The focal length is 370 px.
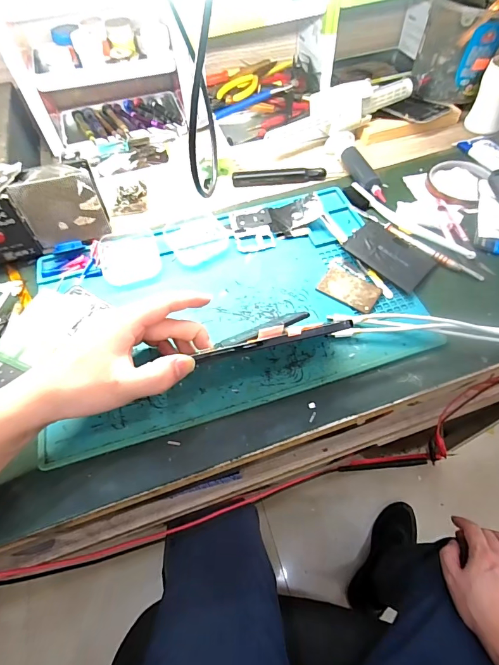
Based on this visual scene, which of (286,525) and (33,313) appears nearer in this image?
(33,313)

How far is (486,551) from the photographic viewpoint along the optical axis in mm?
446

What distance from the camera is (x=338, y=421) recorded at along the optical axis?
32.0 cm

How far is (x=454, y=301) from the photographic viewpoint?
385 mm

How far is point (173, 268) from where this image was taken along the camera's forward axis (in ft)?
1.35

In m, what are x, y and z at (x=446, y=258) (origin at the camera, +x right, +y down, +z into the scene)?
(0.216, -0.081, 0.404)

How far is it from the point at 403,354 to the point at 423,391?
38 millimetres

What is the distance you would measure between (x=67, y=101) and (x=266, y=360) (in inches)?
21.39

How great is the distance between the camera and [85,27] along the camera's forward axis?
0.49m

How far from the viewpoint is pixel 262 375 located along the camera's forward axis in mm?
341

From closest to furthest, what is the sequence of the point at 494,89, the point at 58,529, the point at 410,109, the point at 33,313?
the point at 58,529
the point at 33,313
the point at 494,89
the point at 410,109

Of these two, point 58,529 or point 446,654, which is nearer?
point 58,529

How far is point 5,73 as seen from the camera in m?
0.47

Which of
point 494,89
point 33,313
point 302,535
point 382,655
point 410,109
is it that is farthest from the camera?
point 302,535

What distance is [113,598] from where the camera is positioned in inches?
34.62

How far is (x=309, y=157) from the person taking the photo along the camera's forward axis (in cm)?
52.6

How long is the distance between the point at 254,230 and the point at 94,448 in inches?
11.32

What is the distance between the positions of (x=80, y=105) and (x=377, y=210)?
498 millimetres

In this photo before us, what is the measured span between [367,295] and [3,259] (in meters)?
0.41

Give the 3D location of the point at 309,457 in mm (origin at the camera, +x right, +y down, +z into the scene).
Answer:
(73, 152, 449)

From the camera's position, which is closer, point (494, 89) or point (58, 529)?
point (58, 529)

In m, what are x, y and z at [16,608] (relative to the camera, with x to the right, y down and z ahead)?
(-0.557, 0.660, 0.879)

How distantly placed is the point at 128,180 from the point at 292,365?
0.34 meters
